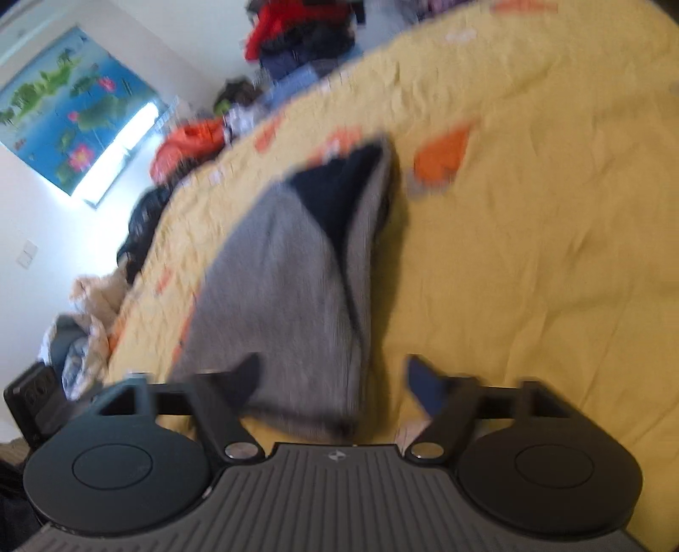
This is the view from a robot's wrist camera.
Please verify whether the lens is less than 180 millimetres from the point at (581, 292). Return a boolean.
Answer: true
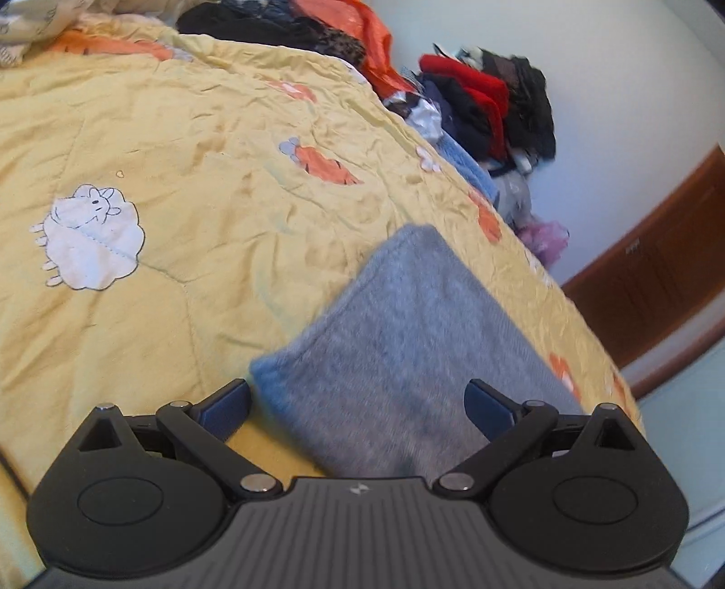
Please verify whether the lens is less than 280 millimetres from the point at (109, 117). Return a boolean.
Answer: true
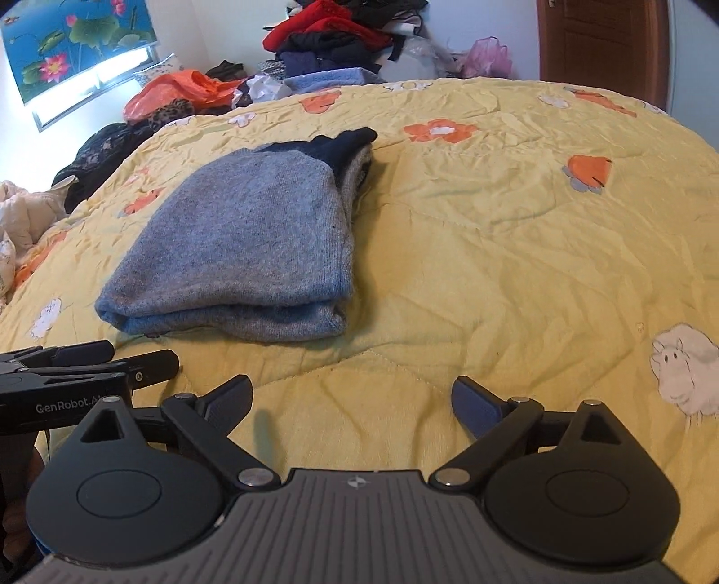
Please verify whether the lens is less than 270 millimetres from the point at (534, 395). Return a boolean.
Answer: true
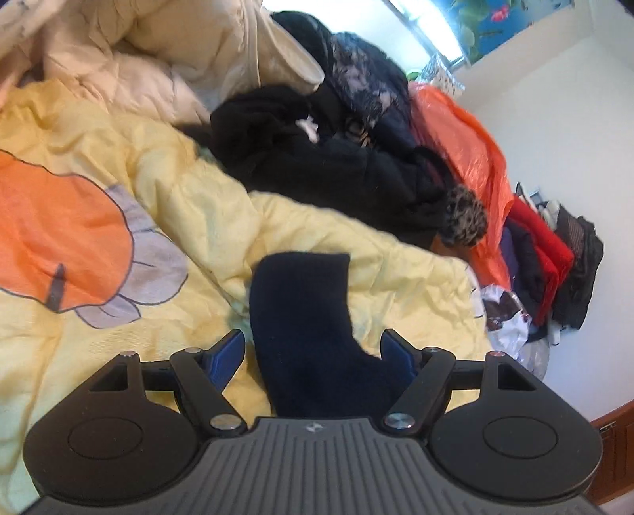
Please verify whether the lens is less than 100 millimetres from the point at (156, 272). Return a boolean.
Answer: false
